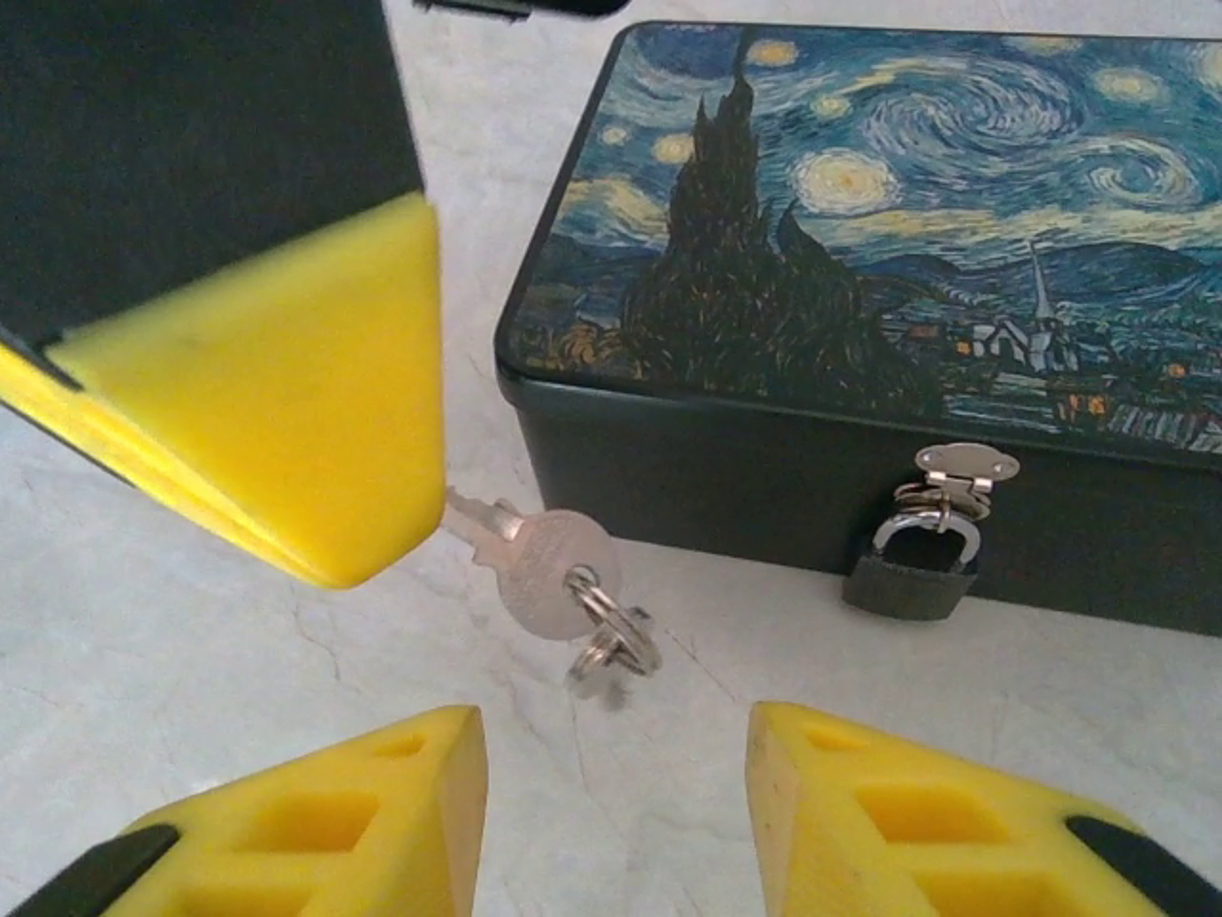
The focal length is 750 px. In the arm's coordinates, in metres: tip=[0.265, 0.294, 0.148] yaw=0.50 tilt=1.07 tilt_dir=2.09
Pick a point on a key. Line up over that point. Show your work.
Key: pixel (550, 566)
Spot straight below the gripper: (636, 873)
Offset right in the picture ≈ -0.007 m
Offset up in the picture ≈ 0.020 m
Picture right, in the arm's axes = (cos(yaw), sin(yaw)) = (cos(0.50), sin(0.50)) = (0.878, 0.479)
Picture up, in the arm's axes = (-sin(yaw), cos(yaw)) = (-0.479, 0.878)
Move = offset right · picture right + offset up · picture up = -0.007 · (0.878, 0.479) + 0.020 · (-0.479, 0.878) = (-0.016, 0.014) m
New position = tip + move = (0.265, 0.294) + (-0.016, 0.014) = (0.249, 0.308) m
Distance to move = √((-0.016)² + 0.014²) = 0.021 m
Already lined up (within 0.02 m)? 0.021 ≥ 0.02, so no
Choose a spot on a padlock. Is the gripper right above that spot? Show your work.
Padlock: pixel (917, 558)
Spot straight below the gripper: (636, 873)
Offset right in the picture ≈ 0.081 m
Offset up in the picture ≈ 0.071 m
Picture right, in the arm's axes = (cos(yaw), sin(yaw)) = (cos(0.50), sin(0.50)) = (0.878, 0.479)
Picture up, in the arm's axes = (-sin(yaw), cos(yaw)) = (-0.479, 0.878)
Move = offset right · picture right + offset up · picture up = 0.081 · (0.878, 0.479) + 0.071 · (-0.479, 0.878) = (0.037, 0.101) m
New position = tip + move = (0.265, 0.294) + (0.037, 0.101) = (0.302, 0.395) m
Distance to move = √(0.037² + 0.101²) = 0.108 m
Lined up (within 0.02 m)? 0.108 ≥ 0.02, so no
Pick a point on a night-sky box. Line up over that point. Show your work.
Night-sky box: pixel (860, 230)
Spot straight below the gripper: (636, 873)
Offset right in the picture ≈ 0.070 m
Offset up in the picture ≈ 0.149 m
Picture right, in the arm's axes = (cos(yaw), sin(yaw)) = (cos(0.50), sin(0.50)) = (0.878, 0.479)
Picture up, in the arm's axes = (-sin(yaw), cos(yaw)) = (-0.479, 0.878)
Move = offset right · picture right + offset up · picture up = 0.070 · (0.878, 0.479) + 0.149 · (-0.479, 0.878) = (-0.010, 0.164) m
New position = tip + move = (0.265, 0.294) + (-0.010, 0.164) = (0.255, 0.458) m
Distance to move = √((-0.010)² + 0.164²) = 0.164 m
Already lined up (within 0.02 m)? 0.164 ≥ 0.02, so no
